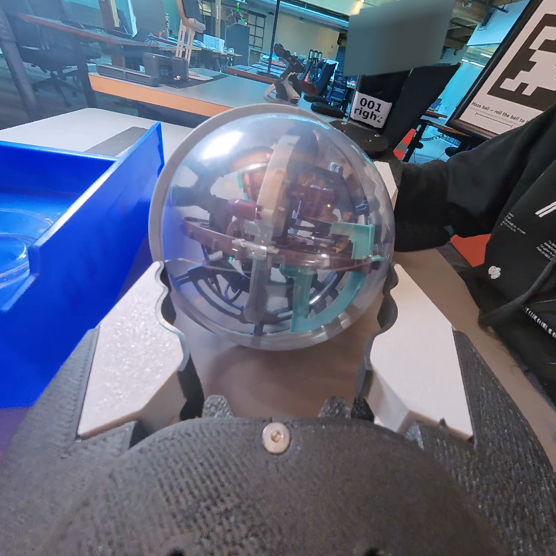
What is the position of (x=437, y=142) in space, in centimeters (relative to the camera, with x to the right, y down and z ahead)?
(274.9, -234.4, 403.0)

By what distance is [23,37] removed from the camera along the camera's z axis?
2.534 m

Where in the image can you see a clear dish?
[12,240]

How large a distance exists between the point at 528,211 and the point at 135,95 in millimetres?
828

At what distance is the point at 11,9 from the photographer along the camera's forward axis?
2.422 meters

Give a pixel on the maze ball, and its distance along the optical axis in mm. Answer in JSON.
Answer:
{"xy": [270, 228], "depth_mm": 110}

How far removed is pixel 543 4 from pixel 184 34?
3.332 feet

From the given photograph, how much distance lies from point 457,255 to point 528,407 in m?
2.207

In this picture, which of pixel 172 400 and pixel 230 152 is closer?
pixel 172 400

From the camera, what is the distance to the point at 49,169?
0.927 feet

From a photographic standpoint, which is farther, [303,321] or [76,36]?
[76,36]

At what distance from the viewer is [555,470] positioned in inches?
6.68

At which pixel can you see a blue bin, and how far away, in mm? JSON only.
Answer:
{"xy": [75, 240], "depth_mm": 126}

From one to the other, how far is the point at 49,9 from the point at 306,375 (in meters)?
5.084

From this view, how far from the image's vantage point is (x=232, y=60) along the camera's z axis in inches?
187.13

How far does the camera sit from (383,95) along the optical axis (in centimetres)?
23.3

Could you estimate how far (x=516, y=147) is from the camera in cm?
30.9

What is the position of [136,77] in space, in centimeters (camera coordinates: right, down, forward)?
(-36.4, -51.6, 60.0)

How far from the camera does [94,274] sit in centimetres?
15.6

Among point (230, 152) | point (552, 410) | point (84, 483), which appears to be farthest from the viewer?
point (552, 410)
